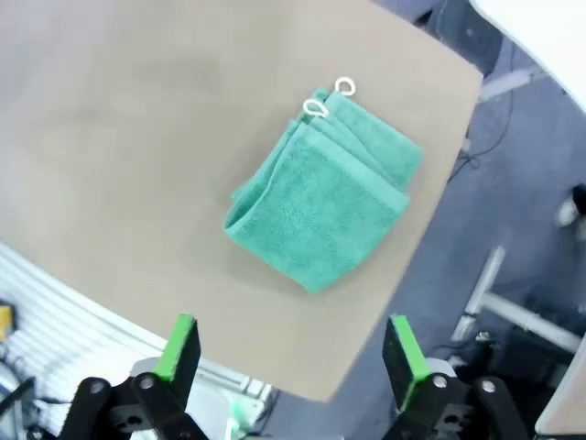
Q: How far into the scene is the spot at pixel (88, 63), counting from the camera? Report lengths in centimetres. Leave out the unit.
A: 39.2
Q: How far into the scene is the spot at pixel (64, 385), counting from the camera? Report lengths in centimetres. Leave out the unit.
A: 57.4
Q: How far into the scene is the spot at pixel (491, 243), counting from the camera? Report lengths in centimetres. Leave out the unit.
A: 144.7
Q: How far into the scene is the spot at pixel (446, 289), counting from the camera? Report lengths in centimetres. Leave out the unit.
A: 144.7
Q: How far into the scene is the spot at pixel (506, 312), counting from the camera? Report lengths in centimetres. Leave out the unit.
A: 118.3
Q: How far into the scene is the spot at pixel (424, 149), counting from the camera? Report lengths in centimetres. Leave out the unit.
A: 45.2
